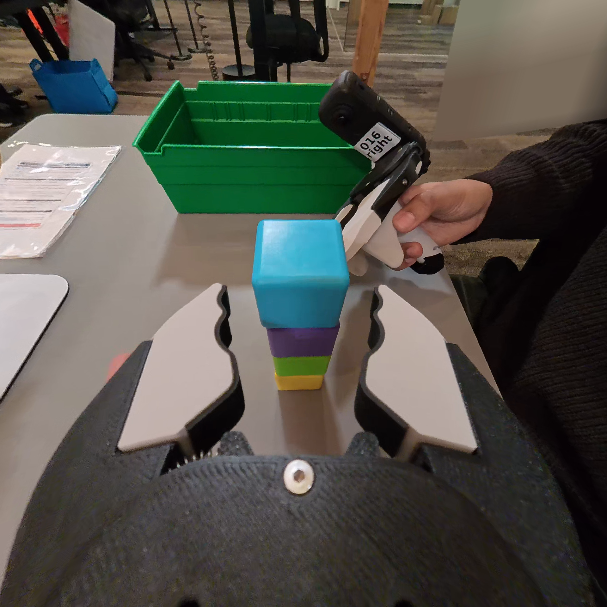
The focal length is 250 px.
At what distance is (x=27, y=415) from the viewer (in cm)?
22.7

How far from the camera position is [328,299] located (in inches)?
4.55

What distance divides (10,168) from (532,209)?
0.782 m

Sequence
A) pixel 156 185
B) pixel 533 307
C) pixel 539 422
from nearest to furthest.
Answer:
pixel 539 422, pixel 533 307, pixel 156 185

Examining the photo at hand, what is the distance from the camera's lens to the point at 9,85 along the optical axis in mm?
2423

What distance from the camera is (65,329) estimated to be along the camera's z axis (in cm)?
27.4

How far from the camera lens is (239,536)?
0.043 meters

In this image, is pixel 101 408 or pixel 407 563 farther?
pixel 101 408

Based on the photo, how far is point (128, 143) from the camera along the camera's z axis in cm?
49.7

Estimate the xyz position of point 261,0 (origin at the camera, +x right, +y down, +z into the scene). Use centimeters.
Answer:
(-19.7, -141.7, 119.0)

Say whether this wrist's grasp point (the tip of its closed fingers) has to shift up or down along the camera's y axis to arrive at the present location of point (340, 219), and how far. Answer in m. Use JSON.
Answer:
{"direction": "up", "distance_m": 0.075}

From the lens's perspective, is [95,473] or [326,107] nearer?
[95,473]

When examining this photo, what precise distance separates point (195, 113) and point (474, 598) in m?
0.586

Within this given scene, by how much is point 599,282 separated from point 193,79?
11.875ft

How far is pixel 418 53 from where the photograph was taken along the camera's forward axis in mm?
3346

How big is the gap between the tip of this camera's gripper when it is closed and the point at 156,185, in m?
0.414

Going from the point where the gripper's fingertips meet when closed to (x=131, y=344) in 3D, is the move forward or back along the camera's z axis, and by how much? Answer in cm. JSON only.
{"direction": "forward", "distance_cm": 12.3}

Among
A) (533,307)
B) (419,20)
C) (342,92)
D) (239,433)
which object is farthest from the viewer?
(419,20)

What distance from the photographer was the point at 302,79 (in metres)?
2.728

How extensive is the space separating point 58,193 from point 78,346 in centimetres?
30.1

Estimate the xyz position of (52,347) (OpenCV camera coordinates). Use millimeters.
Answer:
(-259, 45, 263)

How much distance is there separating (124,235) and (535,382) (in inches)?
20.50

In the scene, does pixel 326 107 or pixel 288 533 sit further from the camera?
pixel 326 107

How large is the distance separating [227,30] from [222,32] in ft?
0.285

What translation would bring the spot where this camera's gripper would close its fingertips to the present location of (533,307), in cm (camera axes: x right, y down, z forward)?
(26.7, 1.4, 15.0)

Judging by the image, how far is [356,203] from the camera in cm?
26.0

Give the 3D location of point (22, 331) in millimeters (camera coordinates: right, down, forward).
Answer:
(-295, 29, 268)
